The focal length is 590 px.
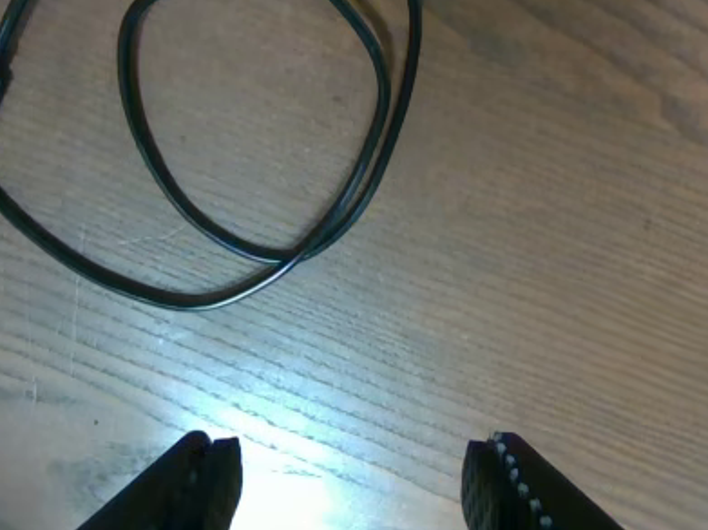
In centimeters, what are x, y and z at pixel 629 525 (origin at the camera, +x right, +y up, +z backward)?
(12.2, -11.5, -25.9)

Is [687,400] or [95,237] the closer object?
[95,237]

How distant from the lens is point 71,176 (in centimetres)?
22.0

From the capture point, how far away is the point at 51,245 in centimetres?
22.3

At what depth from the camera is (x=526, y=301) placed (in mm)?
237

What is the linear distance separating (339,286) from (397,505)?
10.0cm

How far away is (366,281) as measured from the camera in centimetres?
23.3

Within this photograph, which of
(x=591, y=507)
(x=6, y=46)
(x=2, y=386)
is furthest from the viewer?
(x=2, y=386)

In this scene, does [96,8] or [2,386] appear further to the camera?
[2,386]

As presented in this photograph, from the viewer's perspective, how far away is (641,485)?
255 mm

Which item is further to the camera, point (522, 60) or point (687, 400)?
point (687, 400)

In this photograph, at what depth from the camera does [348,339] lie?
0.24 m

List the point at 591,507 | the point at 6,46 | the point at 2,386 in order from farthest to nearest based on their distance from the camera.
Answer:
the point at 2,386, the point at 6,46, the point at 591,507

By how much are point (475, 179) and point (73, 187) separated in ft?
0.50

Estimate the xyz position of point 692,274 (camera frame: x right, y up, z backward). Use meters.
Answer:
(0.138, -0.004, -0.238)

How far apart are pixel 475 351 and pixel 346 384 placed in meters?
0.05

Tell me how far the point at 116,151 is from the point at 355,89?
92 mm

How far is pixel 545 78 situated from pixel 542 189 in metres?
0.04

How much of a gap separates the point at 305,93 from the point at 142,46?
6.1cm

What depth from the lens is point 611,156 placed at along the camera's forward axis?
0.23 m

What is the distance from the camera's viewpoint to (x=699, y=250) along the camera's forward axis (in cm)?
23.6

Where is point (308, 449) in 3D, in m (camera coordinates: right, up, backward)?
(-0.019, -0.077, -0.245)

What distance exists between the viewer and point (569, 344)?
0.24 m
